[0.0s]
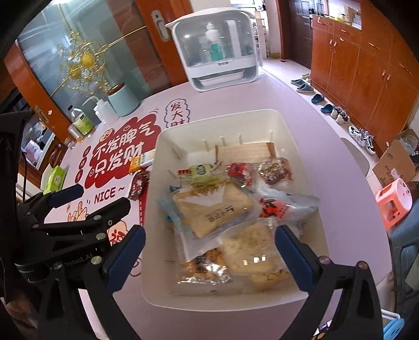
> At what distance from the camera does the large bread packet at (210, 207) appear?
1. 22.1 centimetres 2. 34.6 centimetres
1.
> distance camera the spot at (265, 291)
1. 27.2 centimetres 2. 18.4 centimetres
2.
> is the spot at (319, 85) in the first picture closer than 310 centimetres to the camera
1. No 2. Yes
2.
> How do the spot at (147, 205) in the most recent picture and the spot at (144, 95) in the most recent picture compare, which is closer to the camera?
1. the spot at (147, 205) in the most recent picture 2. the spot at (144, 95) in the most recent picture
1.
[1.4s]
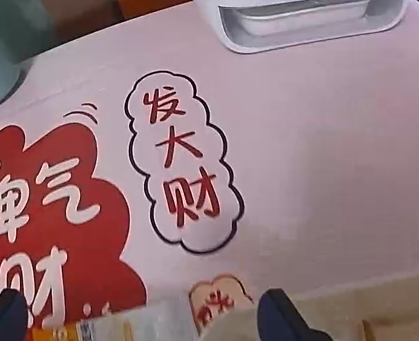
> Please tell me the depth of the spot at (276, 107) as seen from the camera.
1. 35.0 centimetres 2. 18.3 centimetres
1.
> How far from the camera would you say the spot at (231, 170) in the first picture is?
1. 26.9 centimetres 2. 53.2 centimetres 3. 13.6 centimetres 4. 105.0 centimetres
1.
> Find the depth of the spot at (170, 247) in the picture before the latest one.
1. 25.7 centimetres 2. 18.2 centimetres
1.
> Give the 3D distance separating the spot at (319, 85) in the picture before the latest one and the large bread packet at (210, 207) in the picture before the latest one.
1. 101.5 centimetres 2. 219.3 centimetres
2.
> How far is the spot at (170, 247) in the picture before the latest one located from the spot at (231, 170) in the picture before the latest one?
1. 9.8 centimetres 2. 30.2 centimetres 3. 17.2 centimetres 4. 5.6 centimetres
3.
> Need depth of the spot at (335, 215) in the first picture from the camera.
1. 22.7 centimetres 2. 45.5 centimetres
1.
